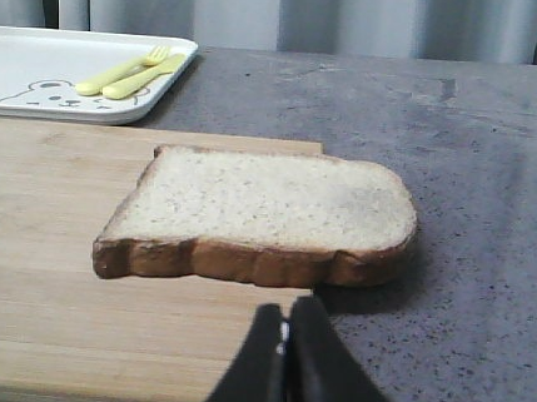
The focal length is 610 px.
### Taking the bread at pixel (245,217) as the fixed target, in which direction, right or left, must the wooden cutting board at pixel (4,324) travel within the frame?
Right.

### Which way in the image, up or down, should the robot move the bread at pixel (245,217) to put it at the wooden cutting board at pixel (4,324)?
Down.

